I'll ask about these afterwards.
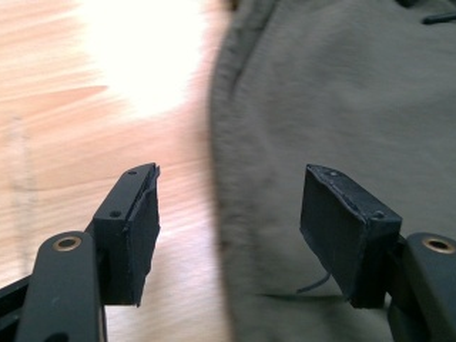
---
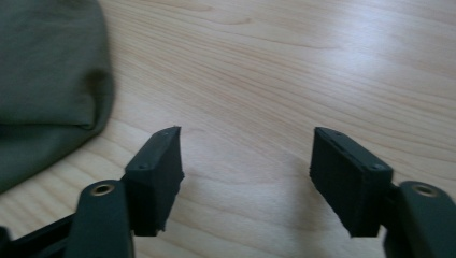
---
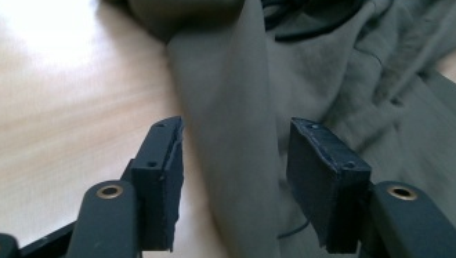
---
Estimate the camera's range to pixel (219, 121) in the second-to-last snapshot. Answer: About 13.3 cm.
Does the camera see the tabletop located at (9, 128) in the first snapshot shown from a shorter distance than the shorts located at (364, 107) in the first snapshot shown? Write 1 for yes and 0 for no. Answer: 1
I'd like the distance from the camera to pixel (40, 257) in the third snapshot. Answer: It's about 6.2 cm away.
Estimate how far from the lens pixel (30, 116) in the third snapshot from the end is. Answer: I'd say 15.9 cm.
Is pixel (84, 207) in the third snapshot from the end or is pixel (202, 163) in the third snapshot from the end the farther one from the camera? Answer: Pixel (202, 163) in the third snapshot from the end, I'd say.
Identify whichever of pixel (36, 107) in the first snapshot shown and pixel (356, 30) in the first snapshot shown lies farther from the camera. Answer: The more distant is pixel (356, 30) in the first snapshot shown.
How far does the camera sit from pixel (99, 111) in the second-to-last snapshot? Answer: Estimated at 13.6 cm.
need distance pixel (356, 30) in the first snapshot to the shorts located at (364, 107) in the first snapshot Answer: About 7.0 cm apart.
